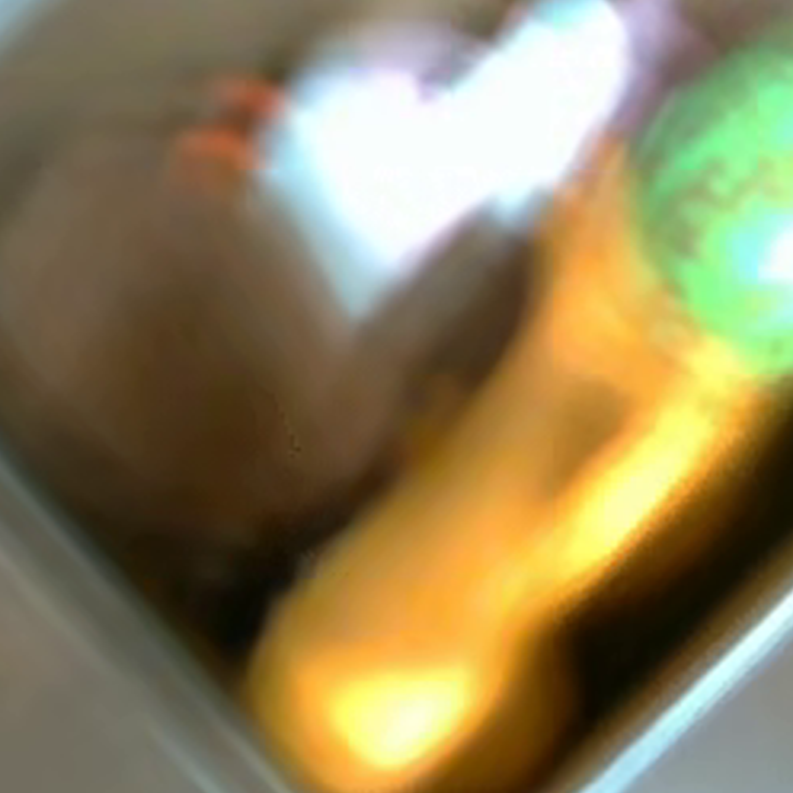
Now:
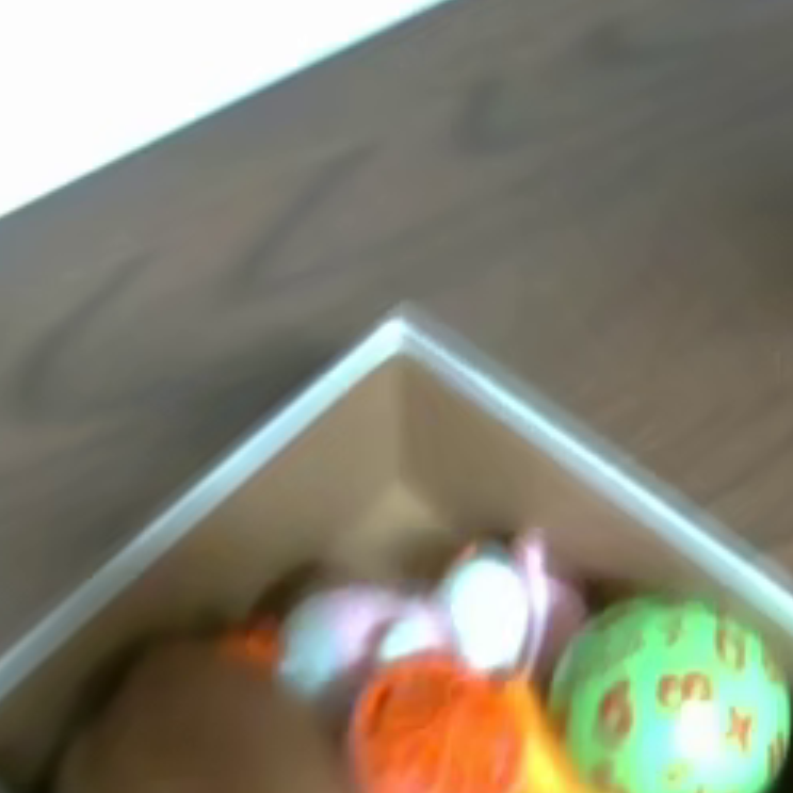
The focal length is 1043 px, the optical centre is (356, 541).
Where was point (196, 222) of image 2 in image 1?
out of view
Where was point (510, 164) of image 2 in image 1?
out of view
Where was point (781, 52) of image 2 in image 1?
out of view
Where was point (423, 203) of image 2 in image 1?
out of view
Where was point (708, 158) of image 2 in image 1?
out of view
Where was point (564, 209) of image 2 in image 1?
out of view
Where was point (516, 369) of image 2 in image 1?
out of view
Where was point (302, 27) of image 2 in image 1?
out of view
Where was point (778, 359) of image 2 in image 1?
out of view
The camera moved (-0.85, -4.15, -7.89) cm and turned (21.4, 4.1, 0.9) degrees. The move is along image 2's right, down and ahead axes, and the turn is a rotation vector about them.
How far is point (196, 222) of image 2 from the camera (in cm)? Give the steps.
Same point in image 1: out of view, so can't triangulate
Estimated depth ≈ 48.0 cm
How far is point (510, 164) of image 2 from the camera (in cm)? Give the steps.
Same point in image 1: out of view, so can't triangulate
Estimated depth ≈ 48.6 cm
